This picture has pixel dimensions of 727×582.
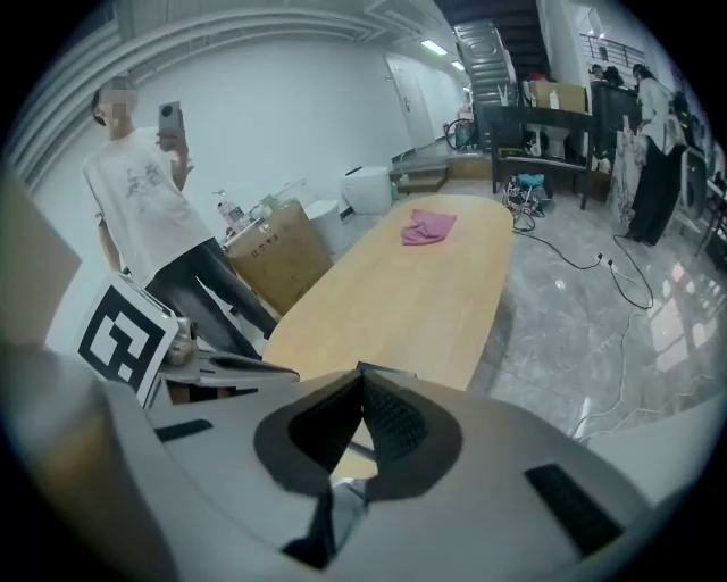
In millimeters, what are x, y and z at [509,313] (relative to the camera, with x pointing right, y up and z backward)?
(676, -109, -648)

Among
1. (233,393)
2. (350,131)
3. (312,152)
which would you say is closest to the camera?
(233,393)

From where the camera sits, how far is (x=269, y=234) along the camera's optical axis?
0.886 metres

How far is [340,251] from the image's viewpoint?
5.124 feet

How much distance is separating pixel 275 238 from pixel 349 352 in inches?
33.72

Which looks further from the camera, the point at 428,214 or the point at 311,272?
the point at 311,272

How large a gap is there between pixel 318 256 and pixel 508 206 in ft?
5.082

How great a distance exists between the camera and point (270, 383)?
0.136 m

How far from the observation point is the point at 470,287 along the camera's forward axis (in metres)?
0.339

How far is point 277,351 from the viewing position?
41.7 centimetres

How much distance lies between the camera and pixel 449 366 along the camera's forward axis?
0.839 ft

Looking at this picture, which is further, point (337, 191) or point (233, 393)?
point (337, 191)

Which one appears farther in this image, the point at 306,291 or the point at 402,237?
the point at 306,291

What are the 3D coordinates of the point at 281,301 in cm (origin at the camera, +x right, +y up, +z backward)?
(-54.4, -8.2, -107.9)

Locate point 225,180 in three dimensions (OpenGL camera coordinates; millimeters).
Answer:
(-1189, 948, -1099)

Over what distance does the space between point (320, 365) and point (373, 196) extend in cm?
183.9

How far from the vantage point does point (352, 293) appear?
0.461m

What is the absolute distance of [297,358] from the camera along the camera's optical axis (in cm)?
38.0

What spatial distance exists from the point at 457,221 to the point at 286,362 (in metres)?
0.662

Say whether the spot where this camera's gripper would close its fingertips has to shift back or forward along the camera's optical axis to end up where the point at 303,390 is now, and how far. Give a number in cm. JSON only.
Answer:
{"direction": "back", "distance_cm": 2.8}

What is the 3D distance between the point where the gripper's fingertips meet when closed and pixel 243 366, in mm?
132

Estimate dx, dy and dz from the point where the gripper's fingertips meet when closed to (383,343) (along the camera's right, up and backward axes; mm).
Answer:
(48, -55, -225)

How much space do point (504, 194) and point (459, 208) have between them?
114.3 cm

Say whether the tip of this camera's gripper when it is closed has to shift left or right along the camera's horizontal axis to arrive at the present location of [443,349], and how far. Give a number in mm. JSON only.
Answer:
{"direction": "right", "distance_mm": 150}

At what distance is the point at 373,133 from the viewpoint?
1.961 metres

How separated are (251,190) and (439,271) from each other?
173.2cm

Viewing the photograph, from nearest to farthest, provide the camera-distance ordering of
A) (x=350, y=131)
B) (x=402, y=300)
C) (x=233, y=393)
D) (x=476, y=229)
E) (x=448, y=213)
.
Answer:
1. (x=233, y=393)
2. (x=402, y=300)
3. (x=476, y=229)
4. (x=448, y=213)
5. (x=350, y=131)
